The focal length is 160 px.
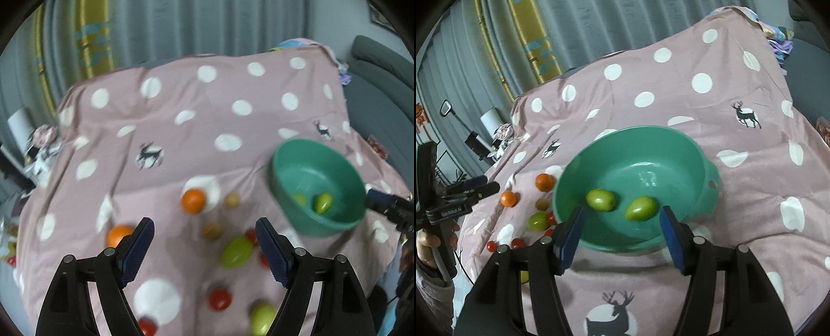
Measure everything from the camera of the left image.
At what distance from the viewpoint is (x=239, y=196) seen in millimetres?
276

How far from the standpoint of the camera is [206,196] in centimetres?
28.0

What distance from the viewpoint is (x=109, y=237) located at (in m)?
0.191

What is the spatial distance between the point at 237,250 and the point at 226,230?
54mm

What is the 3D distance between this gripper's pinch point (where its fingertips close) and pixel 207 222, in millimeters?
131

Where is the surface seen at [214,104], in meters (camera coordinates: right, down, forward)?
(0.030, -0.248, 0.504)

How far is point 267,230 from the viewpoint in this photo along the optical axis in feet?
0.295

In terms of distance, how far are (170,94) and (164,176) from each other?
0.324m

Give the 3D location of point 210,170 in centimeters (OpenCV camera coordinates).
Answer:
(1.0, -1.4, 33.2)

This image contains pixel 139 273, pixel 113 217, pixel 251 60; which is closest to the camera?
pixel 139 273

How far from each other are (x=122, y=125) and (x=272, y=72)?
0.600m

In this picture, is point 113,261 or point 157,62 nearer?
point 113,261

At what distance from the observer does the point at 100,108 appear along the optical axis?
0.431 meters

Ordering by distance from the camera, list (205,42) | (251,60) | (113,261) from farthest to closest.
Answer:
1. (205,42)
2. (251,60)
3. (113,261)

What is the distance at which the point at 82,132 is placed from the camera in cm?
42.8

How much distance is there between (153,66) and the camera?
17.23 inches

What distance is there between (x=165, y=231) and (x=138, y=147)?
0.255 m

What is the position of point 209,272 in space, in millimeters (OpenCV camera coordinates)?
(5, 135, 196)

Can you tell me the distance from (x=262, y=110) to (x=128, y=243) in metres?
0.566

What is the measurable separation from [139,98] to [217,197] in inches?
16.57

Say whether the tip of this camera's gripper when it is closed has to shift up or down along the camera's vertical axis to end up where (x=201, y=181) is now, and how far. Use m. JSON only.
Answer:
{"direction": "up", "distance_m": 0.027}

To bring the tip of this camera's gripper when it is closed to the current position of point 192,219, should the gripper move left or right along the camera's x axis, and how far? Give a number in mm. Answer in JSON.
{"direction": "left", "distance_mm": 22}

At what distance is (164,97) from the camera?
1.571ft

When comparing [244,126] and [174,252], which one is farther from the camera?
[244,126]

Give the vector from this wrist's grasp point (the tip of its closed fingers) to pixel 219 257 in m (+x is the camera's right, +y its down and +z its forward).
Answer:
(0.020, 0.083, 0.081)

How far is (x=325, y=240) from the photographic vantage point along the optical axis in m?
0.205
